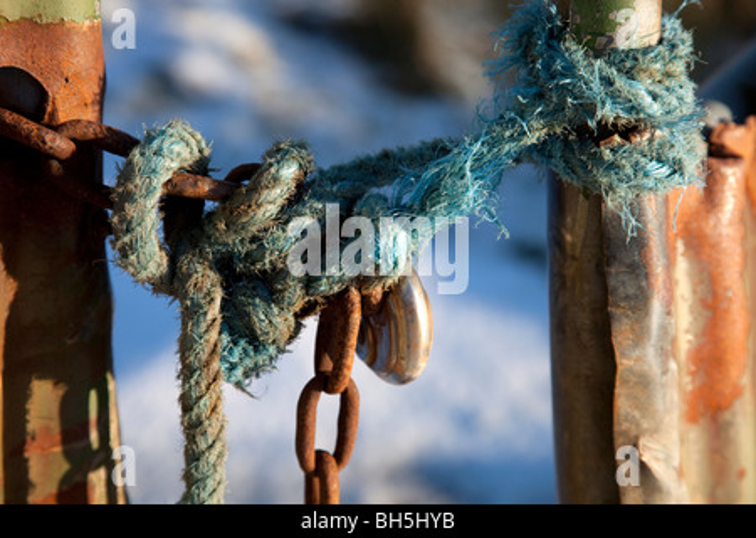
The image puts the padlock located at (399, 333) at a depth of 47.9 centimeters.
